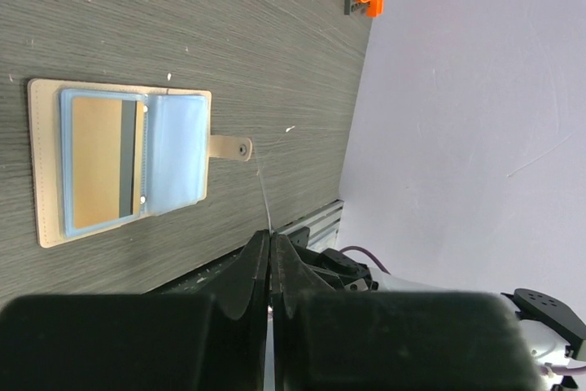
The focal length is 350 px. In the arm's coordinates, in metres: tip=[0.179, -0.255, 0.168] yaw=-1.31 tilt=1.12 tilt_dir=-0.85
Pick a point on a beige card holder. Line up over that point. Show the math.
Beige card holder: pixel (227, 147)
Spot straight below the gripper: (53, 174)
Offset right in the picture ~ 0.154 m
Offset up in the picture ~ -0.025 m (as if seen from straight overhead; perspective puts the point's pixel above the landing spot)
Picture right, in the arm's axes = (cos(yaw), sin(yaw)) = (cos(-1.31), sin(-1.31)) = (0.258, -0.966)
Picture up, in the arm's axes = (-sin(yaw), cos(yaw)) = (0.966, 0.258)
Move = offset right * picture right + offset up * picture up = 0.154 * (0.258, -0.966) + (-0.025) * (0.966, 0.258) = (0.016, -0.155) m
New position = tip + move = (0.179, -0.255) + (0.016, -0.155) = (0.195, -0.410) m
Distance to move = sqrt(0.016**2 + (-0.155)**2) = 0.156 m
Already lined up (within 0.02 m)? 0.156 >= 0.02, so no
